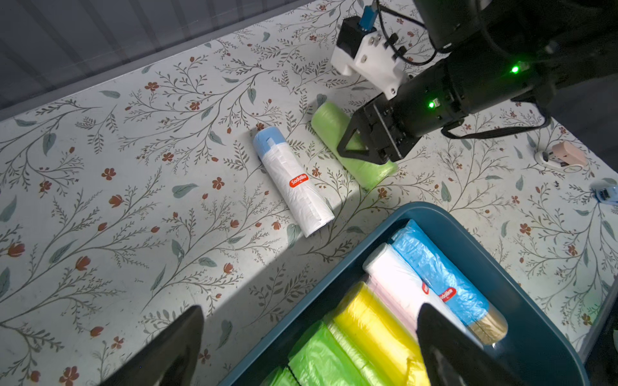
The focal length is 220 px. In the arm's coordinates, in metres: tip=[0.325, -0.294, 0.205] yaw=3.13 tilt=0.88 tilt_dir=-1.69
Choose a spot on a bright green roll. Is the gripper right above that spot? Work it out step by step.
Bright green roll: pixel (329, 121)
Where the gripper would land: (290, 299)
Error right in the image ≈ 0.048 m
Error up in the image ≈ 0.217 m
Image right, in the arm's axes = (cos(yaw), sin(yaw)) = (cos(3.13), sin(3.13)) = (-1.000, 0.012)
Image up, in the arm's axes = (-sin(yaw), cos(yaw)) = (-0.012, -1.000)
Move = error right * image right + error up * image up = 0.048 * (-1.000, 0.012) + 0.217 * (-0.012, -1.000) = (-0.051, -0.216) m
Target = tip + move = (0.325, -0.294) + (-0.051, -0.216) = (0.274, -0.510) m
Distance to move = sqrt((-0.051)^2 + (-0.216)^2) = 0.222 m
Lined up (within 0.02 m)? 0.222 >= 0.02, so no
